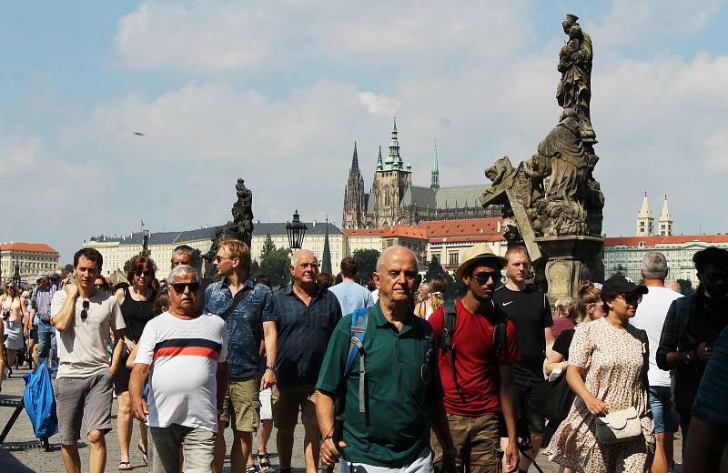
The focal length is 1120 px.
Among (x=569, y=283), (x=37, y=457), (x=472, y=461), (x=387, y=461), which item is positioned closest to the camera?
(x=387, y=461)

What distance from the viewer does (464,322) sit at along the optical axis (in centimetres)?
550

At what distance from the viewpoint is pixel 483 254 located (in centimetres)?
554

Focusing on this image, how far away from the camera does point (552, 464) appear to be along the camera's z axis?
9.05m

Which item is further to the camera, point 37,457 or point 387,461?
point 37,457

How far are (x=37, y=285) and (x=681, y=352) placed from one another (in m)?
13.1

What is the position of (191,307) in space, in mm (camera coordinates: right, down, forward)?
(-921, 382, 5988)

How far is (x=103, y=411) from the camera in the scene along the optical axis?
7215 millimetres

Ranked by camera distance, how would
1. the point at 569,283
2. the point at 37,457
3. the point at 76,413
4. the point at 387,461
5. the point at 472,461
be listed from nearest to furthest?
the point at 387,461, the point at 472,461, the point at 76,413, the point at 37,457, the point at 569,283

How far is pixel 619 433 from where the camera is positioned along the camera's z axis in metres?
5.85

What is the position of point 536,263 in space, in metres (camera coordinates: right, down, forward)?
(2.49, 0.39, 16.20)

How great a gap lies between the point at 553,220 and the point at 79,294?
928 cm

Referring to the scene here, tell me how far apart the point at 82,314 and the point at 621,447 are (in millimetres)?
3526

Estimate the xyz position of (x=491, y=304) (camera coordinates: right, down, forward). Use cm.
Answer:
(64, 34, 561)

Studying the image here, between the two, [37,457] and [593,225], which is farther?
[593,225]

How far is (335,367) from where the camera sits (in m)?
4.50

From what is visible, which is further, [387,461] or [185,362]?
[185,362]

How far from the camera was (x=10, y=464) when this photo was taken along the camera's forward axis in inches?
67.9

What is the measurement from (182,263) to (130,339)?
42.4 inches

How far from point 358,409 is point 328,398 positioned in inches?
6.1

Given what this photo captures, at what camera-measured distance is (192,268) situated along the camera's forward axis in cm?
620

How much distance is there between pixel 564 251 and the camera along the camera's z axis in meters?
15.6

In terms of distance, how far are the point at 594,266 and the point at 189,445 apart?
10840mm
